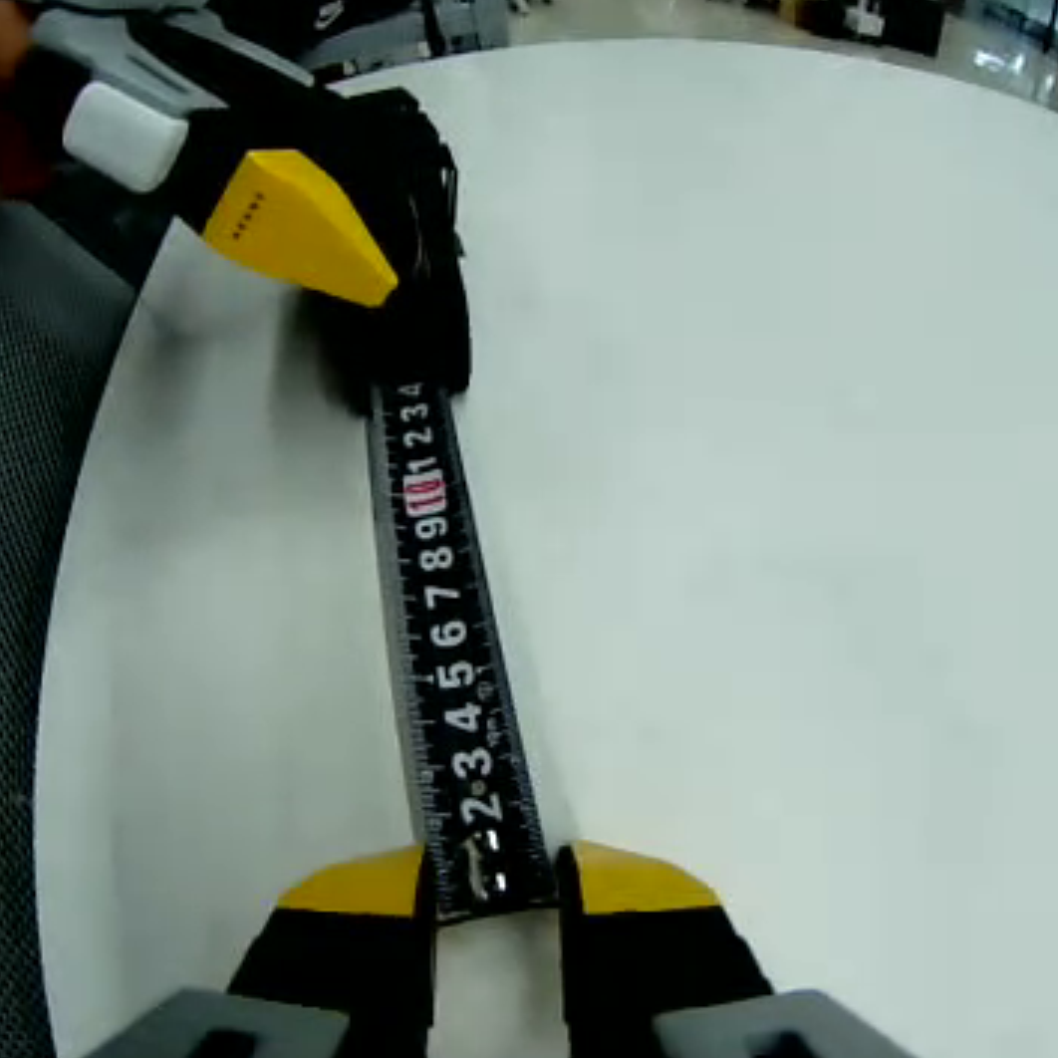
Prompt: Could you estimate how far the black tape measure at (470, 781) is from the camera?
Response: about 0.12 meters

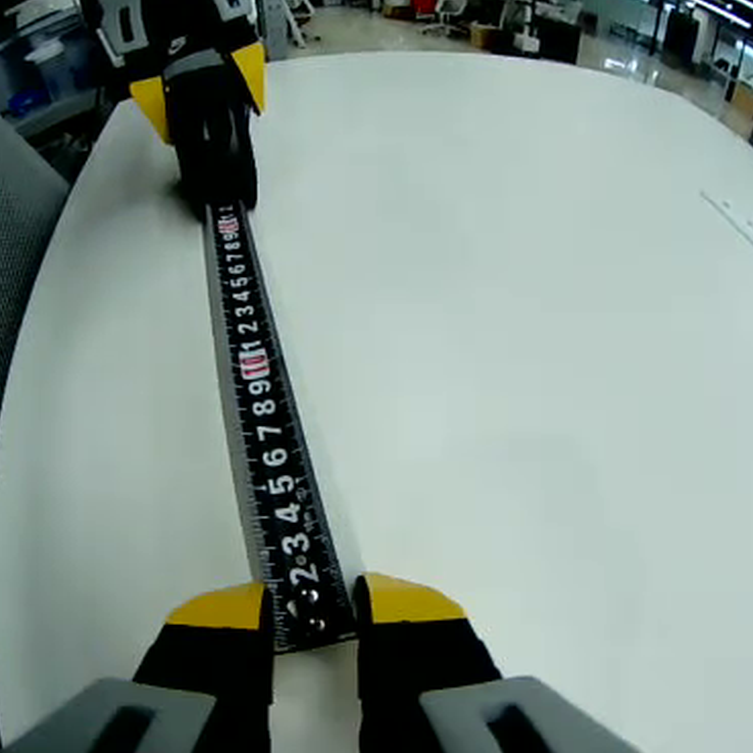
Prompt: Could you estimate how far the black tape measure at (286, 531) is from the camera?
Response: about 0.12 meters

